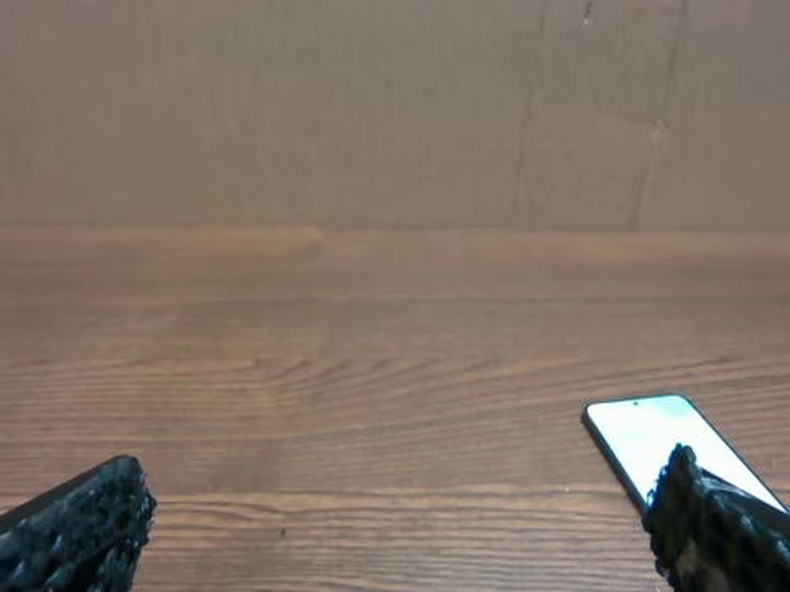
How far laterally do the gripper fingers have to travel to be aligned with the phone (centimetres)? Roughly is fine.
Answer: Something like 14 cm to the right.
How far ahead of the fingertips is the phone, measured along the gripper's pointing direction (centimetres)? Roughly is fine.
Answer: The phone: 20 cm.
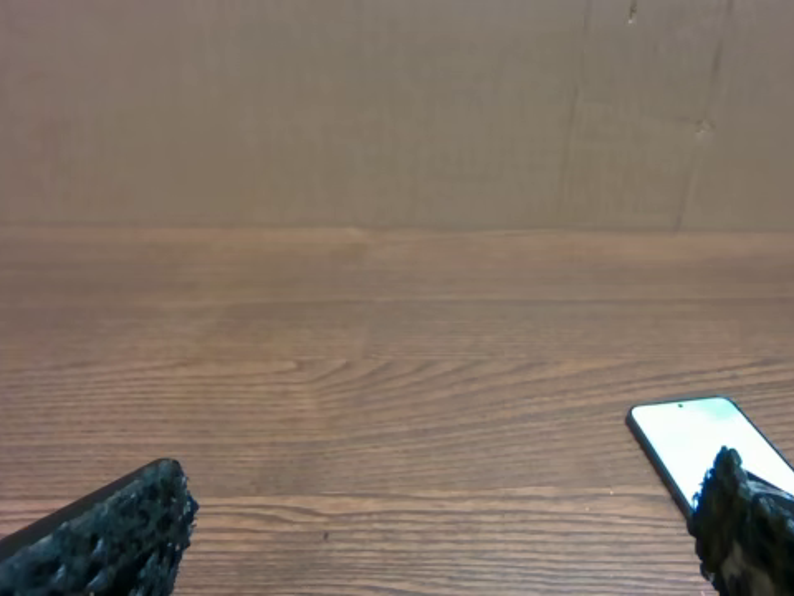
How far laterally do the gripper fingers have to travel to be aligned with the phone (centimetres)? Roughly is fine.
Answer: Something like 14 cm to the right.
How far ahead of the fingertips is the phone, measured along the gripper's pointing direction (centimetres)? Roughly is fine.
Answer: The phone: 20 cm.
